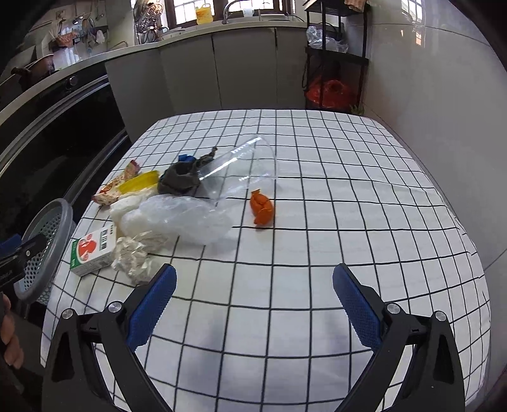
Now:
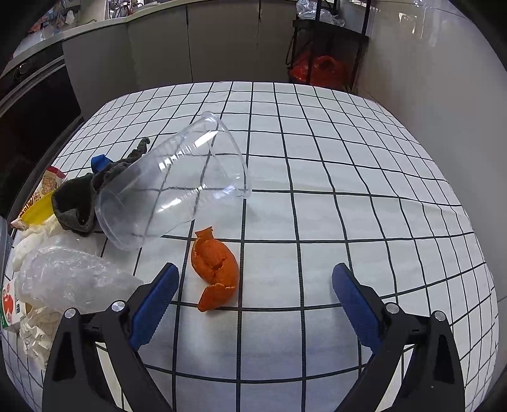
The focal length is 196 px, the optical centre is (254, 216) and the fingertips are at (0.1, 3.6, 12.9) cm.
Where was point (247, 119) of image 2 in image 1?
[274, 138]
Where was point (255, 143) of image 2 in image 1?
[280, 152]
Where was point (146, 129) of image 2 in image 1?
[204, 143]
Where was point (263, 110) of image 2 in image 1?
[284, 132]
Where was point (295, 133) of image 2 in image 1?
[305, 146]
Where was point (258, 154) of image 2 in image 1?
[282, 159]
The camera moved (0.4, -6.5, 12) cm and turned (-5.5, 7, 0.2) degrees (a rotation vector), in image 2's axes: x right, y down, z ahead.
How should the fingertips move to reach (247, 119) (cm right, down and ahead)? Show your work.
In image 1: (274, 138)
Lens distortion: small
Corrected for the turn = (274, 138) rotated by (5.5, -7, -0.2) degrees = (250, 116)
Parallax in x = 250 - 247 = 3 px, too small to triangulate
Depth by eye ≈ 23.2 cm
Right of the camera ≈ -0.9 cm
Down from the camera ≈ -12.7 cm
From the fingertips = (right, down, depth) - fingertips = (-0.9, -12.7, 23.2) - (0.1, 3.6, 12.9) = (-1.0, -16.3, 10.3) cm
Is that point where the fingertips would close? no
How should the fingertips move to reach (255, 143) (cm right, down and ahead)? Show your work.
In image 1: (280, 152)
Lens distortion: small
Corrected for the turn = (280, 152) rotated by (5.5, -7, -0.2) degrees = (256, 131)
Parallax in y = 131 - 143 = -12 px
Pixels from centre = 131 - 216 = -85 px
Depth = (focal length × move down - pixels from centre × move ahead) / parallax = (196 × (-6.5) - (-85) × 12) / (-12) = (-1274 - (-1020)) / (-12) = -254 / (-12) = 21.2 cm
Right of the camera ≈ 0.1 cm
Down from the camera ≈ -8.4 cm
From the fingertips = (right, down, depth) - fingertips = (0.1, -8.4, 21.2) - (0.1, 3.6, 12.9) = (0.0, -12.0, 8.3) cm
Is that point where the fingertips would close? no
